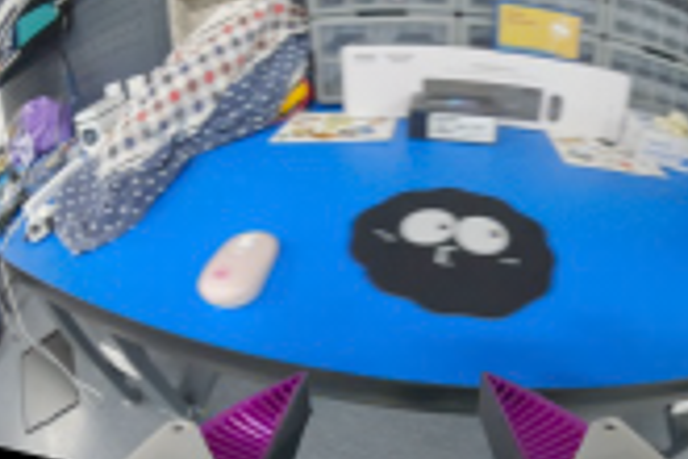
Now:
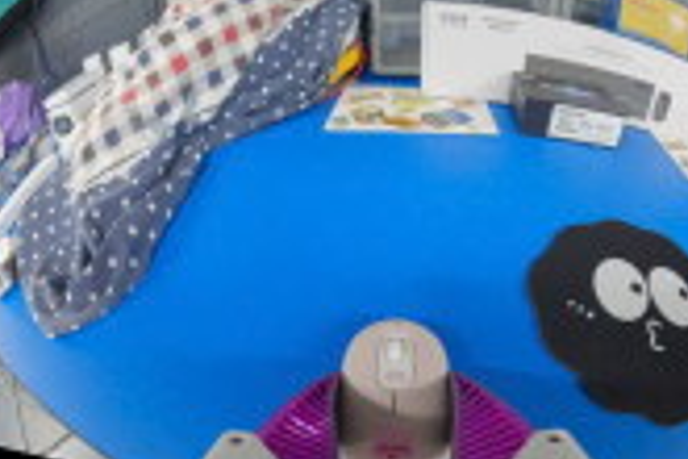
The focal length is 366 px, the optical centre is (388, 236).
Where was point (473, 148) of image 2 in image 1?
[368, 151]
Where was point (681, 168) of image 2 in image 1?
[563, 156]
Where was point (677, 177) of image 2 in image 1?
[554, 162]
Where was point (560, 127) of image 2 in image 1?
[438, 130]
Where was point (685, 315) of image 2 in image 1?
[489, 247]
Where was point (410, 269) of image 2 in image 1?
[286, 213]
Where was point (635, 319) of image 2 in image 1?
[431, 244]
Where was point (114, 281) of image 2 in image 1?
[122, 220]
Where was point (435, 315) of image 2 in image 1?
[290, 234]
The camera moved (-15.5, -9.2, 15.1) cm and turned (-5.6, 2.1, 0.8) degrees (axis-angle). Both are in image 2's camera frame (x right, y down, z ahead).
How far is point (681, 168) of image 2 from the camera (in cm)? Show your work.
In image 1: (563, 156)
Lens distortion: too large to triangulate
Estimated depth ≈ 38.6 cm
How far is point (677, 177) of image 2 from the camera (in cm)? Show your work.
In image 1: (554, 162)
Lens distortion: too large to triangulate
Estimated depth ≈ 37.1 cm
